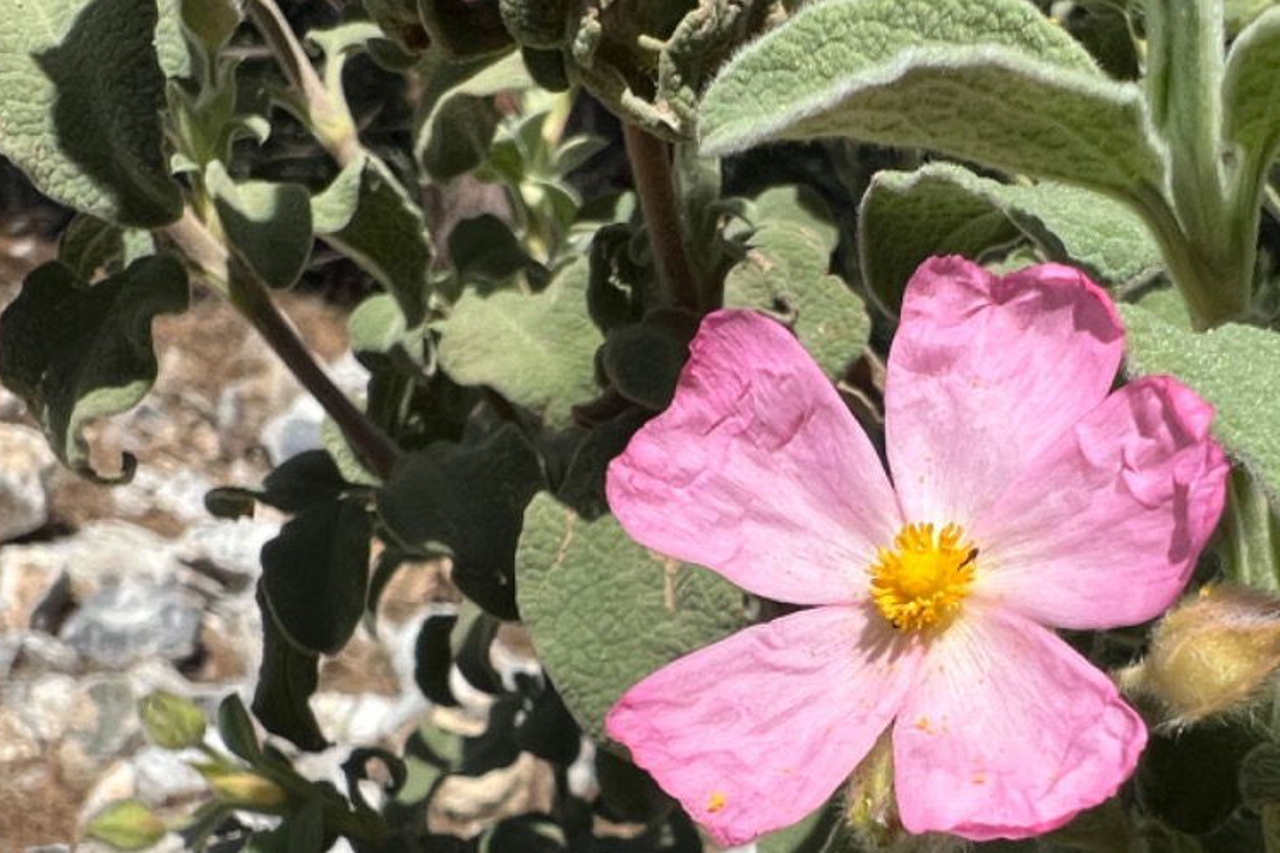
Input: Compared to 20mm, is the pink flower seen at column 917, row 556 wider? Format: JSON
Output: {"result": true}
